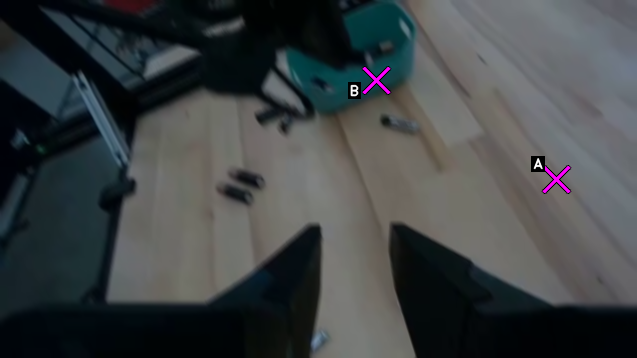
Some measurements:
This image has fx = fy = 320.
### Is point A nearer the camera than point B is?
Yes

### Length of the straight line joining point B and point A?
That's roughly 8.3 inches.

